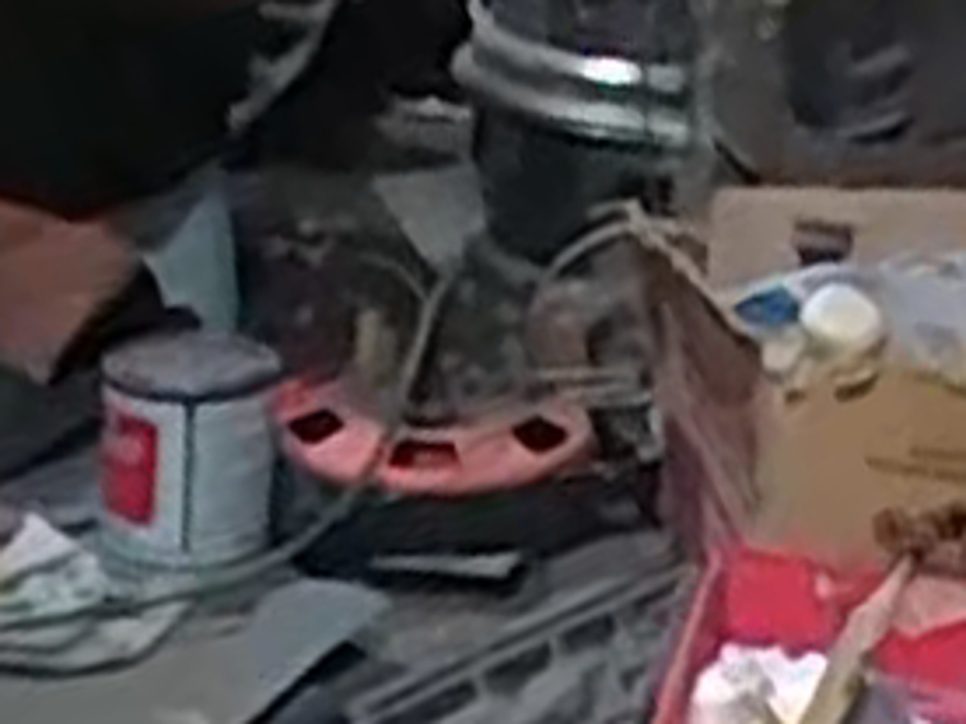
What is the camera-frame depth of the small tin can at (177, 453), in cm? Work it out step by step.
Edge pixels: (188, 330), (188, 577)
Actual size parallel to the image plane ≈ 15.4 cm
Apparent size = 577 - 330 = 247 px
Focal length ≈ 2510 px
Distance from the camera = focal length × actual size / apparent size = 2510 × 15.4 / 247 = 156.5 cm
